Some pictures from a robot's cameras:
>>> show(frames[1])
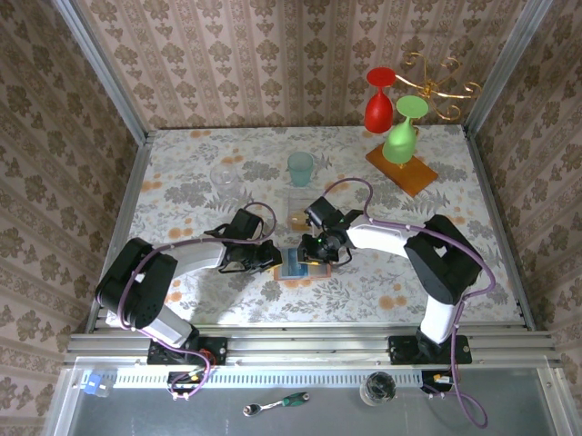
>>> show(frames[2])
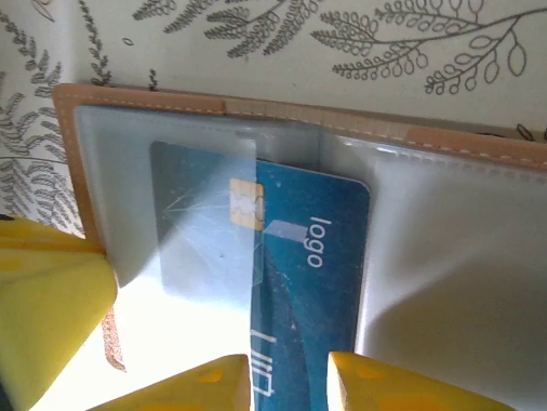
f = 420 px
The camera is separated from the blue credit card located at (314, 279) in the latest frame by 0.093 m.
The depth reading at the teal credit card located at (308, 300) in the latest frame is 0.095 m.
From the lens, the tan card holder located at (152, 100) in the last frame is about 0.107 m away.
